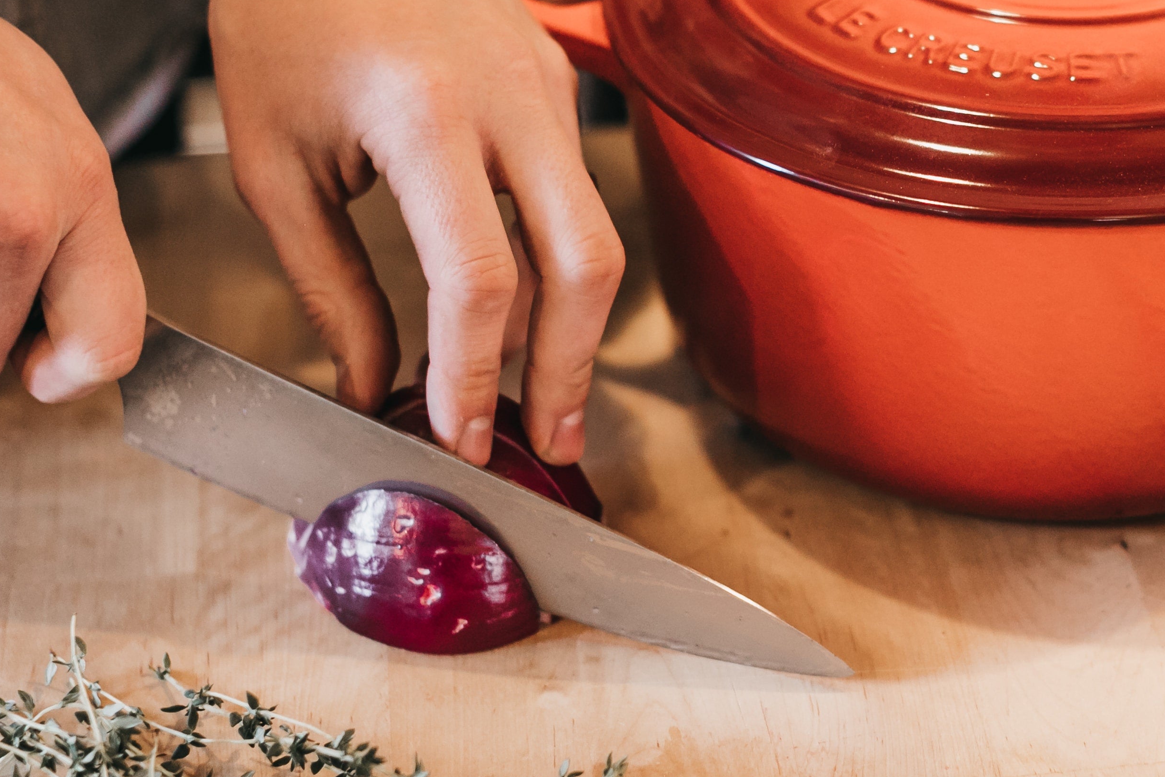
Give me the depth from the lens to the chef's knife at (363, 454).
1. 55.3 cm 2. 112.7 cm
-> 1
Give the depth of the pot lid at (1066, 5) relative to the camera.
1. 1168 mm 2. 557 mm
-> 2
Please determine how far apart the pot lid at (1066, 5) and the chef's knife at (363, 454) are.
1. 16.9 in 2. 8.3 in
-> 2
